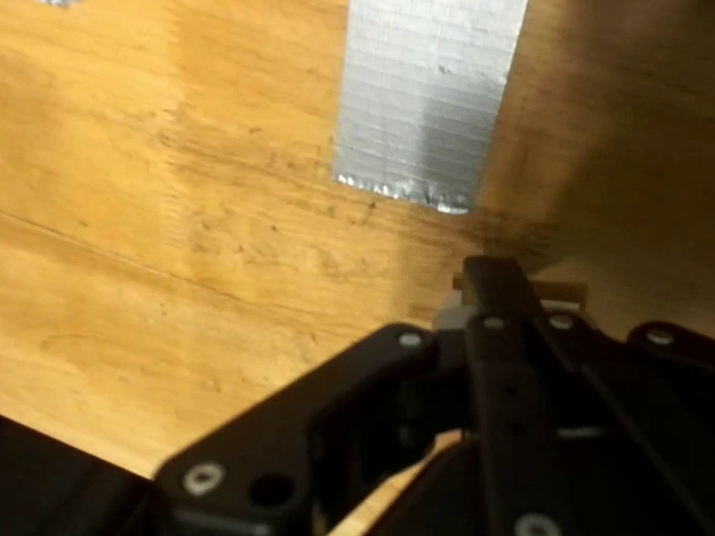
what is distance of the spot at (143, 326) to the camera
I'd estimate 26.6 cm.

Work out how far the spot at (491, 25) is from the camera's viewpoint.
Around 15.1 cm.

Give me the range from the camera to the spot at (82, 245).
The camera is 25.5 cm from the spot at (82, 245).

